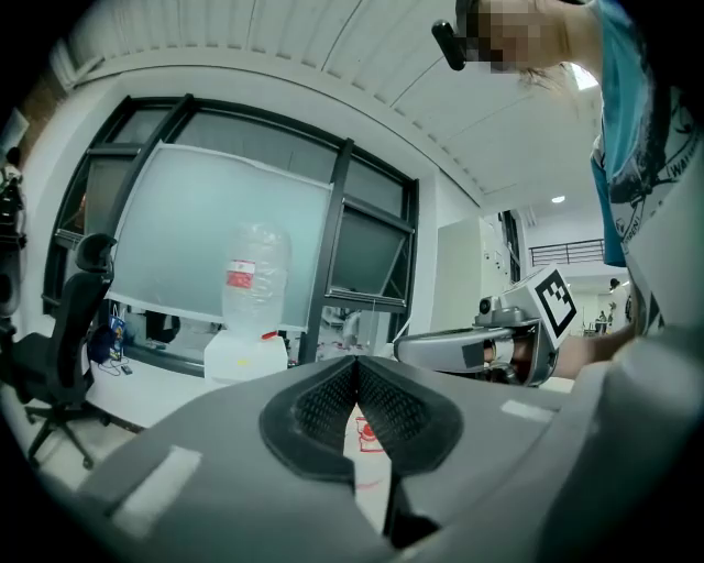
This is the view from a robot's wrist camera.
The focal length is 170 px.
The surface at 316,161 and the surface at 243,194 sit about 0.7 metres from each other.
The actual distance between the surface at 416,307 and the surface at 384,225 is close to 0.8 metres.
Along the camera's viewing axis, the surface at 349,271 is 1.5 metres out.
Of the surface at 384,225 and the surface at 348,209, the camera is closer to the surface at 348,209.
